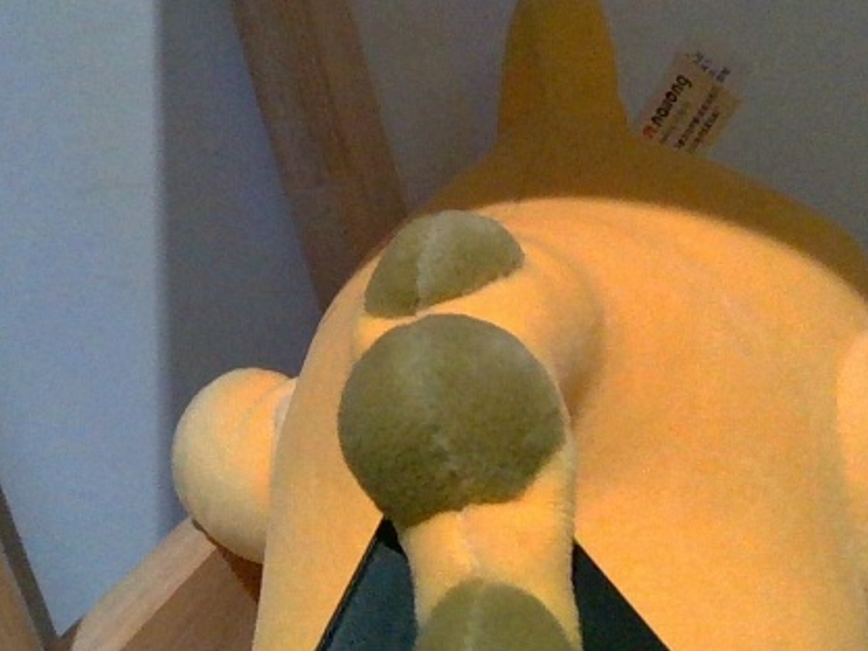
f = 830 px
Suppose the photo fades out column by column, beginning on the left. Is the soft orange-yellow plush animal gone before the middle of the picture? no
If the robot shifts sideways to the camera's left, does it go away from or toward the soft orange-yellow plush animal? away from
